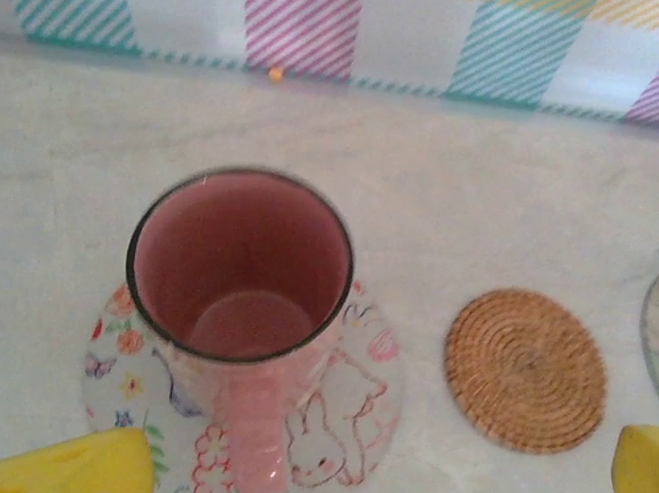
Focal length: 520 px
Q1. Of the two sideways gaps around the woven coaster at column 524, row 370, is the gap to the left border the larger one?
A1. yes

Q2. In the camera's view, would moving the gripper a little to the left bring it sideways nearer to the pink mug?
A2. yes

